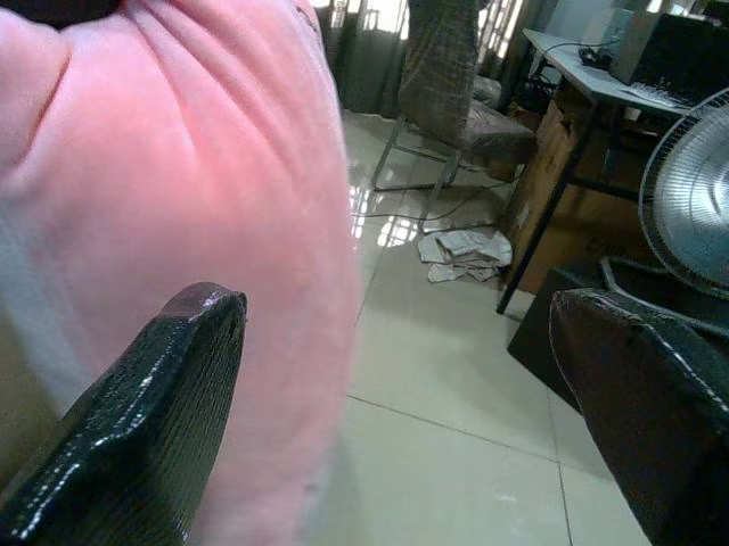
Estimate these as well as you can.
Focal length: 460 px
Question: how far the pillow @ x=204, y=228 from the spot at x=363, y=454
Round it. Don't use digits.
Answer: Eighty-one centimetres

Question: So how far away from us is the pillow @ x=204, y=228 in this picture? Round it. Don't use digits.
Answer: Twenty centimetres

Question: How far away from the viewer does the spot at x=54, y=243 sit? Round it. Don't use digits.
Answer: Eighteen centimetres

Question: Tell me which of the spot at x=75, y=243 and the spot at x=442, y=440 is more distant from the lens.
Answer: The spot at x=442, y=440

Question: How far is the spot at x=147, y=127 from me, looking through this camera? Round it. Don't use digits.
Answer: Eighteen centimetres

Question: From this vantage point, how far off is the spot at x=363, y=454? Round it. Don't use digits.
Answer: Ninety centimetres

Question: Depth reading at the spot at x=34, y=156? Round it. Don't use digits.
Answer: Sixteen centimetres

